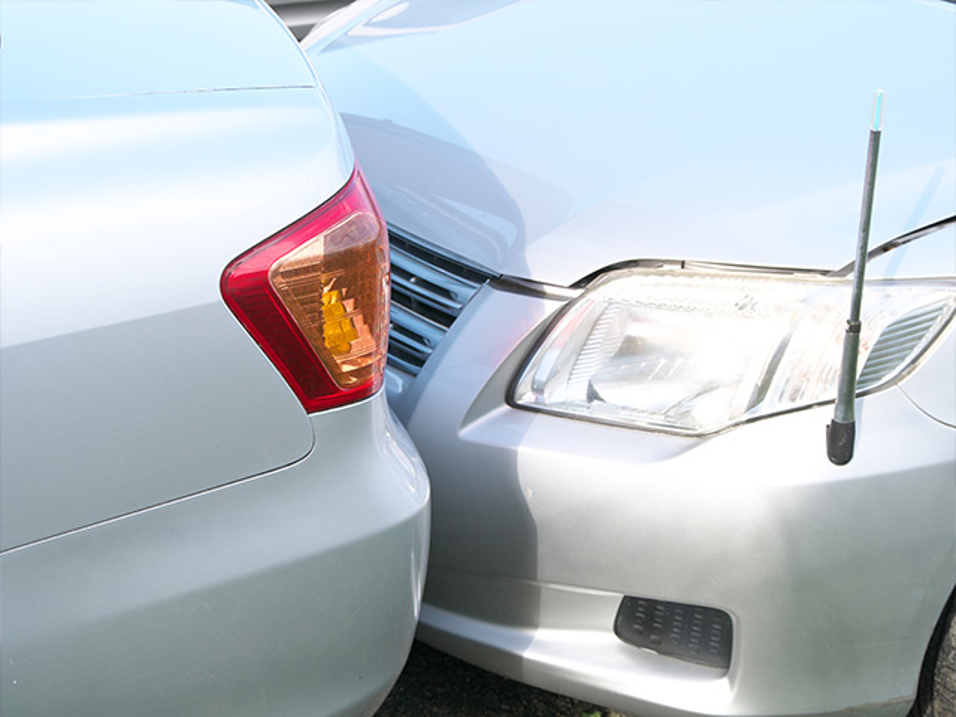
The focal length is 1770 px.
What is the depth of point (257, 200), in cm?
214.9
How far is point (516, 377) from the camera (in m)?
2.681
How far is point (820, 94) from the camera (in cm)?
279.7
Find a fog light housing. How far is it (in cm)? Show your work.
Pixel: (677, 631)
Opposite edges: (617, 616), (732, 644)
Size in pixels = √((732 - 617)² + (644 - 616)²) = 118 px
Real size ≈ 17.9 cm
Distance = focal length × real size / size in pixels = 1770 × 17.9 / 118 = 268.5 cm
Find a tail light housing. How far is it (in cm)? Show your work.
Pixel: (320, 299)
Opposite edges: (314, 410), (356, 171)
Size in pixels = √((356 - 314)² + (410 - 171)²) = 243 px
Real size ≈ 30.4 cm
Distance = focal length × real size / size in pixels = 1770 × 30.4 / 243 = 221.4 cm
